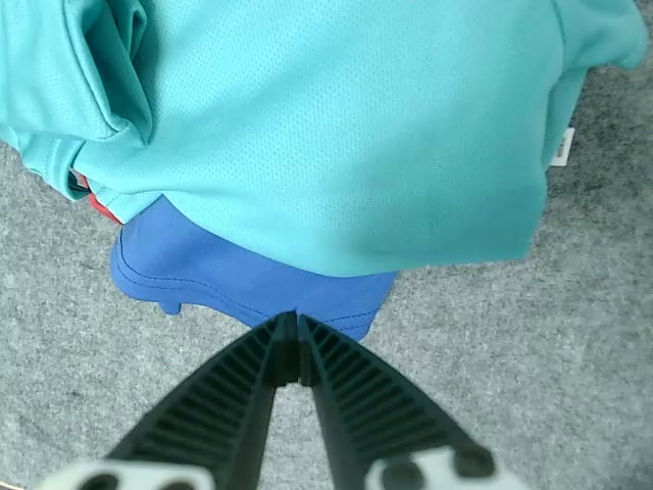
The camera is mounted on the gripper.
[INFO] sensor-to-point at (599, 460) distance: 22.3cm
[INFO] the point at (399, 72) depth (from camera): 13.3cm
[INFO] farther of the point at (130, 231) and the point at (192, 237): The point at (130, 231)
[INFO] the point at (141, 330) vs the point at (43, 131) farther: The point at (141, 330)
